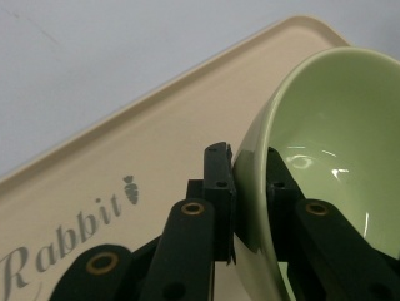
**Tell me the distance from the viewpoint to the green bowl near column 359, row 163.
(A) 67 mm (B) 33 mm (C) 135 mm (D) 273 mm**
(C) 135 mm

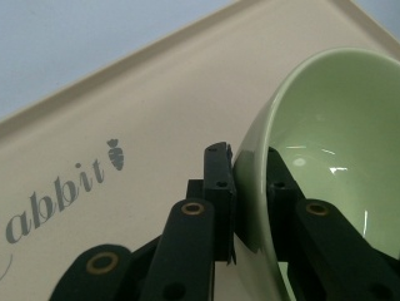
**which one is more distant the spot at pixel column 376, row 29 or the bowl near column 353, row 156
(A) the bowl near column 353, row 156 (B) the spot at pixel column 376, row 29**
(B) the spot at pixel column 376, row 29

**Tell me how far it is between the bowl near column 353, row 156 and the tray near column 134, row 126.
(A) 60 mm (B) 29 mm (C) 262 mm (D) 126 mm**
(D) 126 mm

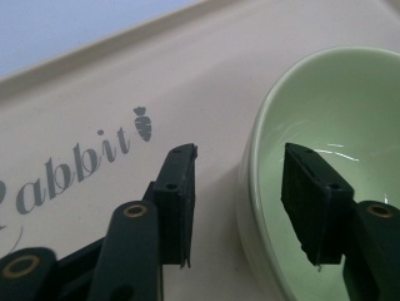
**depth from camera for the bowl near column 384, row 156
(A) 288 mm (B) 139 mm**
(B) 139 mm

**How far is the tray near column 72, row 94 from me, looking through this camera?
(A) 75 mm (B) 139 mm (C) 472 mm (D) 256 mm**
(B) 139 mm

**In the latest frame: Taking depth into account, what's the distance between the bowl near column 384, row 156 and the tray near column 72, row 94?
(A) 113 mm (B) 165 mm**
(B) 165 mm

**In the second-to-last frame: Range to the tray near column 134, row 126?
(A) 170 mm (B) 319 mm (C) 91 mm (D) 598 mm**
(A) 170 mm

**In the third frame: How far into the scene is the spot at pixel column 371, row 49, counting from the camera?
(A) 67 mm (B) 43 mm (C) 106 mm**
(C) 106 mm

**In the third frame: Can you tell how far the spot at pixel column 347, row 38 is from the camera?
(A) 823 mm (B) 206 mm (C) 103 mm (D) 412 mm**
(B) 206 mm

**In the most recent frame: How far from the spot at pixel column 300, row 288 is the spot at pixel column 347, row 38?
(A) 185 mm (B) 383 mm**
(A) 185 mm

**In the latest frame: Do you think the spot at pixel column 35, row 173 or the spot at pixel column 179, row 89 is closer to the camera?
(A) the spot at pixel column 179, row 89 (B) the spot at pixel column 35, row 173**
(B) the spot at pixel column 35, row 173

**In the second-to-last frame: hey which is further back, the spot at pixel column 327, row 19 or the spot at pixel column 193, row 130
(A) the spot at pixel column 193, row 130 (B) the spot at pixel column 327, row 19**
(B) the spot at pixel column 327, row 19

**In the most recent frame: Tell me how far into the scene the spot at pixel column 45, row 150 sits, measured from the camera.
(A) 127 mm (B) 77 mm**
(A) 127 mm

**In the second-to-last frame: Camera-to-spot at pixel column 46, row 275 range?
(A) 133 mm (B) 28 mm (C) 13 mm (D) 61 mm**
(A) 133 mm

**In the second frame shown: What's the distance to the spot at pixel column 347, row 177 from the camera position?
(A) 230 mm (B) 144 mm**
(B) 144 mm

